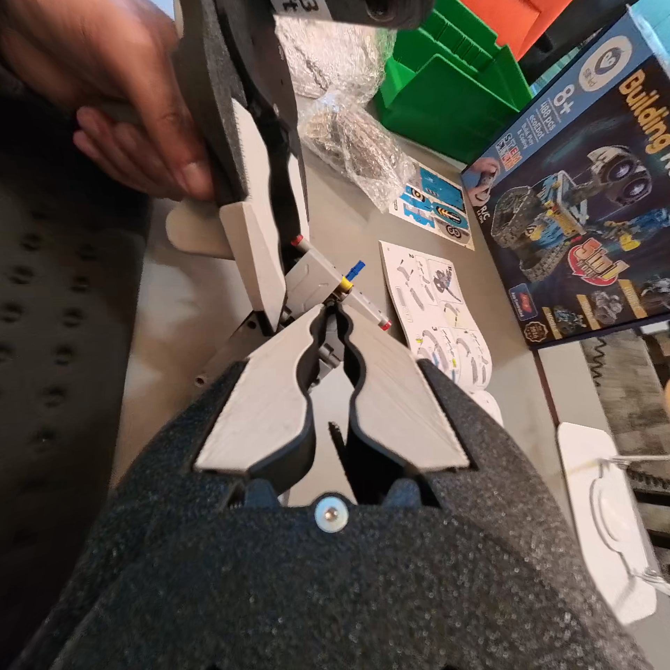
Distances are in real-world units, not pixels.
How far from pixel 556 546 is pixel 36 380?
0.692 ft

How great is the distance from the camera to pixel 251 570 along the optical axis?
0.045 meters

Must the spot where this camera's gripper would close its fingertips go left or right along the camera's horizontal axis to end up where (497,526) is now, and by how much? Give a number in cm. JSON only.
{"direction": "right", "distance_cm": 3.2}

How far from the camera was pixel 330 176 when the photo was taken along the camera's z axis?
327 mm

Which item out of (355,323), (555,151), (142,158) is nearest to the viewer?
(355,323)

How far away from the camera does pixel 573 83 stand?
1.118 feet

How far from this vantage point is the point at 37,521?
128 millimetres

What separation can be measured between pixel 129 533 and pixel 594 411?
626mm

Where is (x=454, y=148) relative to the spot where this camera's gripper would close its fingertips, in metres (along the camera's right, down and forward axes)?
(0.204, -0.301, 0.324)

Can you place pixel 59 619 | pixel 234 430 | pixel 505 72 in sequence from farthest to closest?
pixel 505 72 → pixel 234 430 → pixel 59 619

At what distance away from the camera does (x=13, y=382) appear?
137 mm

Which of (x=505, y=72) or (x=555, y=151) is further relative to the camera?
(x=505, y=72)

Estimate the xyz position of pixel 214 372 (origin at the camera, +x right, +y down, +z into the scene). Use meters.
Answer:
(-0.071, 0.022, 0.164)

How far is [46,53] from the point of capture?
5.22 inches

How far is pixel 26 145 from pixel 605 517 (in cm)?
67.5

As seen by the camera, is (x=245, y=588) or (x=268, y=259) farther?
(x=268, y=259)

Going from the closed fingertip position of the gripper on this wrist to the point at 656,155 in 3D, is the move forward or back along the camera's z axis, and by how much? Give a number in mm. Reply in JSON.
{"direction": "forward", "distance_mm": 138}

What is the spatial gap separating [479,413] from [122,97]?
0.212 metres

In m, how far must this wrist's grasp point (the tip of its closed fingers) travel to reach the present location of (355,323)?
0.040

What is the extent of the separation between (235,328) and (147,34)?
0.158 metres

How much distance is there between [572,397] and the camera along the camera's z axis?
0.443m

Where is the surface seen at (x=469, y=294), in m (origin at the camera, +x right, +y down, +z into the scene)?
(0.187, -0.057, 0.392)

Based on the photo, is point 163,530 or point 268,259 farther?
point 268,259

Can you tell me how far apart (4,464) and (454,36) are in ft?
2.502

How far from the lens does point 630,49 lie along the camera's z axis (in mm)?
297

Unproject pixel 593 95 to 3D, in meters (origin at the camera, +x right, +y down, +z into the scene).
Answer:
(0.301, -0.279, 0.327)

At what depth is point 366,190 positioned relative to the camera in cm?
31.6
